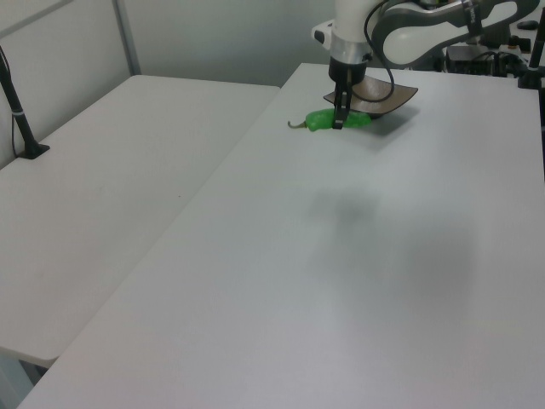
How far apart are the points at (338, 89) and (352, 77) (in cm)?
5.4
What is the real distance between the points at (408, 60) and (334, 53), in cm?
18.0
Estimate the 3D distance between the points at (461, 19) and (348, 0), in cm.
20.3
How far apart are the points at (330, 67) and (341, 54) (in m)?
0.06
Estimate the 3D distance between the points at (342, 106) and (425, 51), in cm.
23.0
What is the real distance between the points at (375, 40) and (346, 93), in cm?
19.2
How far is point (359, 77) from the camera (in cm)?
105.5
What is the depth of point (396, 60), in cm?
88.9
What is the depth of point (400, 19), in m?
0.85
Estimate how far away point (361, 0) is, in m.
0.92
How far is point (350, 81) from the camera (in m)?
1.05
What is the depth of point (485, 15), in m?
0.82
